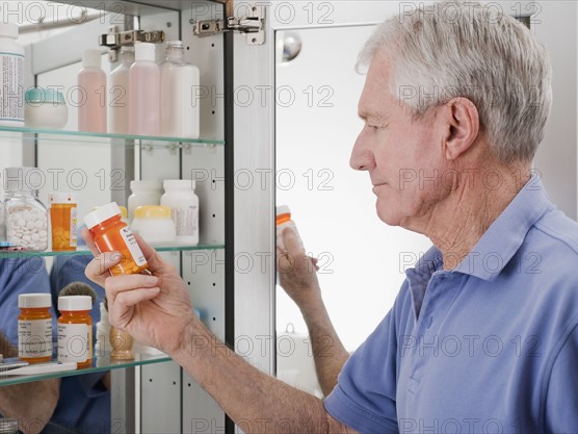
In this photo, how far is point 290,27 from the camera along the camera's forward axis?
1207 mm

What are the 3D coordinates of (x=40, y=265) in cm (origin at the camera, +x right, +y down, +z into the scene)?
(-42, 8, 132)

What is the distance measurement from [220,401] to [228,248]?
312mm

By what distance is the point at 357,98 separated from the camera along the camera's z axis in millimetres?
1199

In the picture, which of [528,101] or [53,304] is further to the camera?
[53,304]

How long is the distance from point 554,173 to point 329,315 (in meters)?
0.40

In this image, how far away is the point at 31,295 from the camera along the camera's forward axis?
1.30 meters

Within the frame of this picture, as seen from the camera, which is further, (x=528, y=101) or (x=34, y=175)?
(x=34, y=175)

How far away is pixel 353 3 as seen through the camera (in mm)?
1164

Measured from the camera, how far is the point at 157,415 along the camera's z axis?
4.80 ft

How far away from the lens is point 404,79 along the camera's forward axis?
942 mm

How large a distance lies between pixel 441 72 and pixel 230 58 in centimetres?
49

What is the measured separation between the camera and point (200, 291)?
1.38m

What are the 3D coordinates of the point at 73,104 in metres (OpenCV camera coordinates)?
(-0.36, -0.19, 1.33)

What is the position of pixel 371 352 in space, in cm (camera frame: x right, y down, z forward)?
(12, 19, 110)

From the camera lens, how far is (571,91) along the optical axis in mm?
1035

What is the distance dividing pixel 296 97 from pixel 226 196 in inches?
8.5

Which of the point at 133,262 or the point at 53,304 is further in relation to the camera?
the point at 53,304

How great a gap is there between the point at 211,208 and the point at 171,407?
380 mm

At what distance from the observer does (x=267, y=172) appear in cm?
124

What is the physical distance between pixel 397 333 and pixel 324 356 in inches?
7.0
